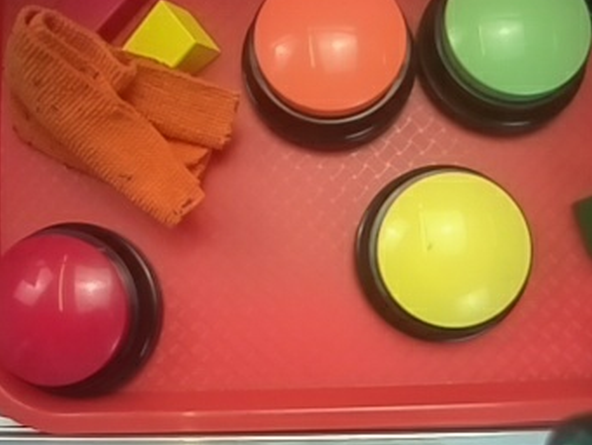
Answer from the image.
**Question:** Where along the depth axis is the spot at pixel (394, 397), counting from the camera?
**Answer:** around 275 mm

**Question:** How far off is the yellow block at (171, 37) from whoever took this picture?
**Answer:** around 288 mm

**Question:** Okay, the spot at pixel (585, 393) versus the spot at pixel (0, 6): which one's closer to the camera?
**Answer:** the spot at pixel (585, 393)

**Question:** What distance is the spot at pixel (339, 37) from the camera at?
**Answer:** around 275 mm

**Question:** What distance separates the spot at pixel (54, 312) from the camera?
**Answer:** around 264 mm

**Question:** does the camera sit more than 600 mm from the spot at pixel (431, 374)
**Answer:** no

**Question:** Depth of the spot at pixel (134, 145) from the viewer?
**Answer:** around 258 mm

